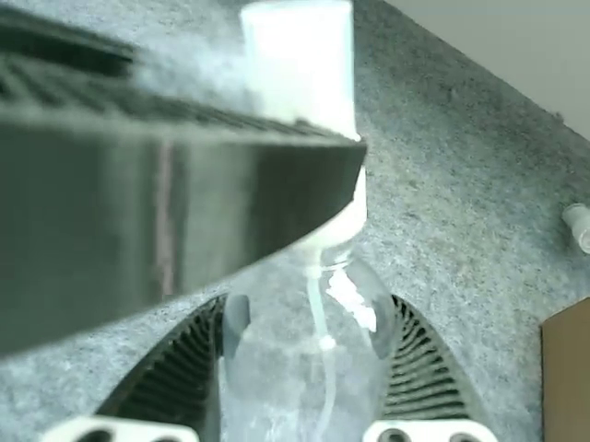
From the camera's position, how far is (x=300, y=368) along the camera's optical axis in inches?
3.94

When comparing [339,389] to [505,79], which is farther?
[505,79]

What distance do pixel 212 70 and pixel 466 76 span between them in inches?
8.93

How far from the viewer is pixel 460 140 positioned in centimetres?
32.5

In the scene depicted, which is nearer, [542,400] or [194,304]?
[194,304]

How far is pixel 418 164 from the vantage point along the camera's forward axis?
298mm

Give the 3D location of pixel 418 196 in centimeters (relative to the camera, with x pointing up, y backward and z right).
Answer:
(1.7, -28.1, 7.6)

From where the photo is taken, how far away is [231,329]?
107mm

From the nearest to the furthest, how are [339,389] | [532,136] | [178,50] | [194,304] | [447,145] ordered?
[339,389] → [194,304] → [178,50] → [447,145] → [532,136]

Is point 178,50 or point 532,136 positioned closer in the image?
point 178,50

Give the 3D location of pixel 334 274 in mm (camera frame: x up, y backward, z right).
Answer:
(-13, -100, 7)

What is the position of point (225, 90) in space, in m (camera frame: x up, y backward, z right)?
(0.089, -0.281, -0.054)

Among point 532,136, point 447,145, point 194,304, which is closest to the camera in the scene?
point 194,304

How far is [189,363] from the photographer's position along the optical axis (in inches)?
3.65

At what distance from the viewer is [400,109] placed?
1.067 ft

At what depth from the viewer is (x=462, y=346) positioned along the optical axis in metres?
0.229

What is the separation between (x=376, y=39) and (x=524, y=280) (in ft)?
0.771

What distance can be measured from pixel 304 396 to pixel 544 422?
18.1 centimetres

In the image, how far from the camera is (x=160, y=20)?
300mm

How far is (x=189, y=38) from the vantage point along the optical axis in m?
0.299

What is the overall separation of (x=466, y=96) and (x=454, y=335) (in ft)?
0.727

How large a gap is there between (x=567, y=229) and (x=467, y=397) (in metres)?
0.276

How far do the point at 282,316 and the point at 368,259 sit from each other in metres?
0.147
